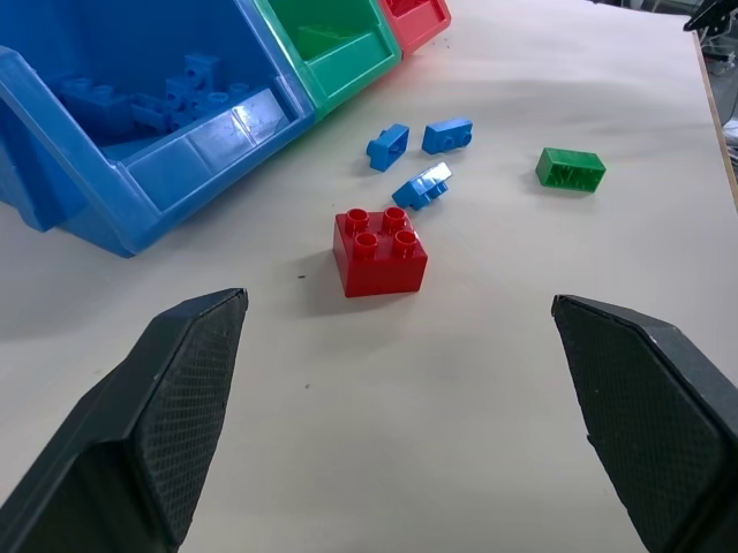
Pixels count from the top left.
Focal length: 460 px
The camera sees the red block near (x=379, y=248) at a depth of 179mm.
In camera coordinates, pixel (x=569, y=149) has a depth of 291mm.
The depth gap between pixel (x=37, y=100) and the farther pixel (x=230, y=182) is 53mm.
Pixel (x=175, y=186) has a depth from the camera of 167mm.
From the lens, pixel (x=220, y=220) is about 208mm away.
